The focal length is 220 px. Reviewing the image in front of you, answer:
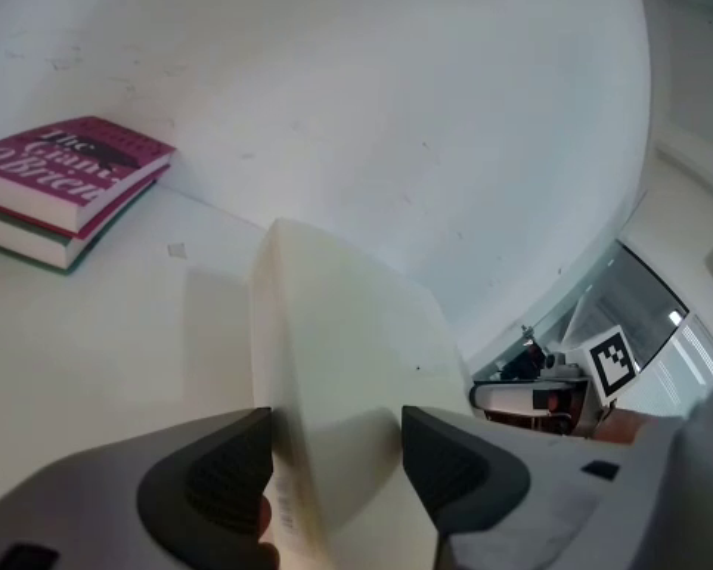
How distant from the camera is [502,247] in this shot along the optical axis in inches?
28.68

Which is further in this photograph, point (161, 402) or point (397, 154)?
point (397, 154)

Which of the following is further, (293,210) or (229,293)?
(293,210)

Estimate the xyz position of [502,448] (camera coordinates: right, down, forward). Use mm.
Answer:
(43, 46, 49)

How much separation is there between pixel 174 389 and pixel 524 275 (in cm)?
126.4

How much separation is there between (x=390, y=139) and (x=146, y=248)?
41.7cm

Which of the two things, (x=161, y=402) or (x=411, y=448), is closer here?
(x=411, y=448)

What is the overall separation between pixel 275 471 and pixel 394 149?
0.480 meters

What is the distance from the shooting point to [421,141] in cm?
39.8

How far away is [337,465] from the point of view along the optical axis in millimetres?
72

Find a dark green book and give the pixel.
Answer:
[8, 226]

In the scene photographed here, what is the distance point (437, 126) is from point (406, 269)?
0.361 m

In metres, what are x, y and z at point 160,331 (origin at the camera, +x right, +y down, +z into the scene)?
(-0.163, 0.037, 0.144)

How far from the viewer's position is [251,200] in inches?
14.19

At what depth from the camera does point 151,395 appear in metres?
0.107

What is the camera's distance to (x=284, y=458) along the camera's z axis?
0.075m

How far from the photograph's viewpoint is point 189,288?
0.196 metres

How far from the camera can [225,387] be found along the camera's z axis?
0.154 meters
